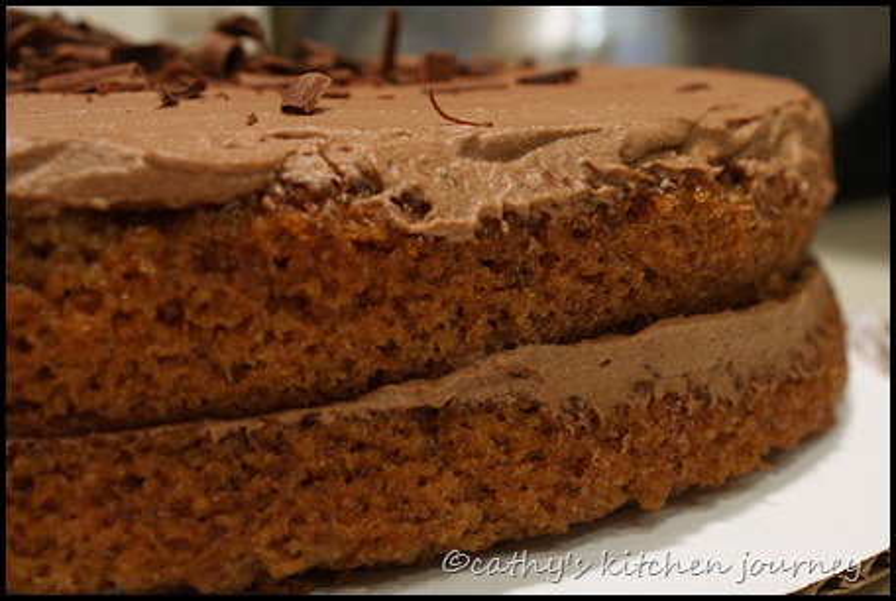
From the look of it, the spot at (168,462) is 29.6 cm from the camera.
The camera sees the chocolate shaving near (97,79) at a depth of 36.6 cm.
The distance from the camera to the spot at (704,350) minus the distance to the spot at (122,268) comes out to 5.6 cm.
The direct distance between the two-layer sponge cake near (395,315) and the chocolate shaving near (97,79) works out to 10.6 cm.
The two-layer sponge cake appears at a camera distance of 30.4 cm.
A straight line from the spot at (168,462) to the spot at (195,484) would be 0.6 cm long.
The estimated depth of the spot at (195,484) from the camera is 29.8 cm.
